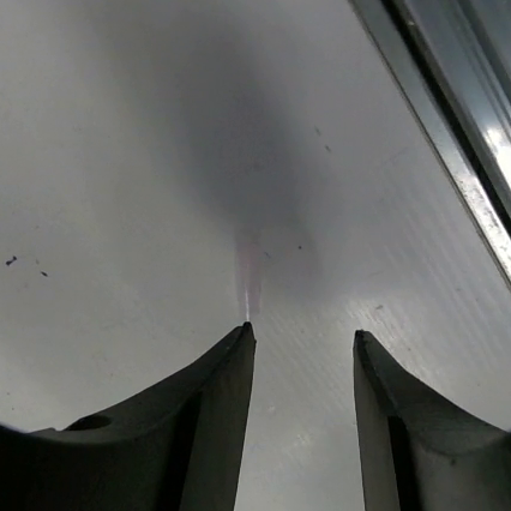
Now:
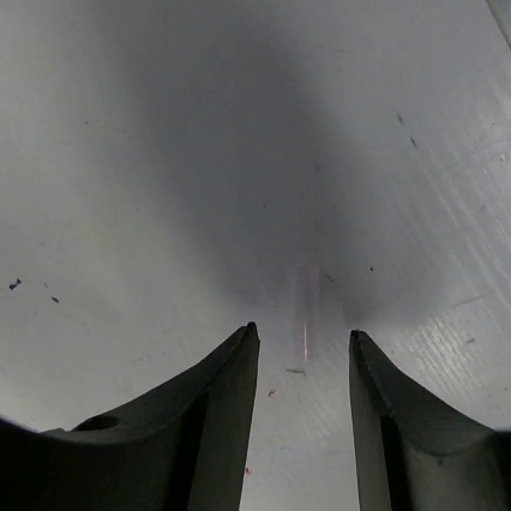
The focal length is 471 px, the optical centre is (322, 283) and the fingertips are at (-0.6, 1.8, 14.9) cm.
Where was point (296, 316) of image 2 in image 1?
[239, 287]
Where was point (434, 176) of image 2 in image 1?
[344, 175]
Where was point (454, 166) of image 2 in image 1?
[359, 167]
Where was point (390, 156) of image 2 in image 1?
[311, 158]
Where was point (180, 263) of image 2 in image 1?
[148, 242]
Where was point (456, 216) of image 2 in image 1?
[362, 206]
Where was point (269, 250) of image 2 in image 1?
[219, 232]
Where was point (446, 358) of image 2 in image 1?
[361, 322]
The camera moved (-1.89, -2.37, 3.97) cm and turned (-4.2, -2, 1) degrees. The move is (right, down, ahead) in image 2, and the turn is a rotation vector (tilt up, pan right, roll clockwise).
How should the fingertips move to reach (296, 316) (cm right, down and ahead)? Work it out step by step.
Match in image 1: (239, 287)
Lens distortion: small
Corrected for the turn = (239, 287) rotated by (4.2, 2, -1) degrees = (255, 254)
Shift in y = 254 - 316 = -62 px
Pixels from centre = 254 - 283 = -29 px
Depth = (focal length × move down - pixels from centre × move ahead) / shift = (471 × (-2.37) - (-29) × 3.97) / (-62) = (-1116.27 - (-115.13)) / (-62) = -1001.14 / (-62) = 16.1 cm
Right of the camera = (x - centre x) × depth / focal length = (296 - 322) × 16.1 / 471 = -0.9 cm
Down from the camera = (y - centre y) × depth / focal length = (316 - 283) × 16.1 / 471 = 1.1 cm
From the fingertips = (right, down, depth) - fingertips = (-0.9, 1.1, 16.1) - (-0.6, 1.8, 14.9) = (-0.3, -0.7, 1.2) cm
Between the fingers? maybe
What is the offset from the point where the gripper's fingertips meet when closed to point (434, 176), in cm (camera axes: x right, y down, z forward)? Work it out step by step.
Match in image 1: (344, 175)
Lens distortion: small
Corrected for the turn = (344, 175) rotated by (4.2, 2, -1) degrees = (359, 137)
Shift in x = 359 - 434 = -75 px
Pixels from centre = 359 - 322 = 37 px
Depth = (focal length × move right - pixels from centre × move ahead) / shift = (471 × (-1.89) - 37 × 3.97) / (-75) = (-890.19 - 146.89) / (-75) = -1037.08 / (-75) = 13.8 cm
Right of the camera = (x - centre x) × depth / focal length = (434 - 322) × 13.8 / 471 = 3.3 cm
Down from the camera = (y - centre y) × depth / focal length = (176 - 283) × 13.8 / 471 = -3.1 cm
From the fingertips = (right, down, depth) - fingertips = (3.3, -3.1, 13.8) - (-0.6, 1.8, 14.9) = (3.9, -4.9, -1.1) cm
Between the fingers? no
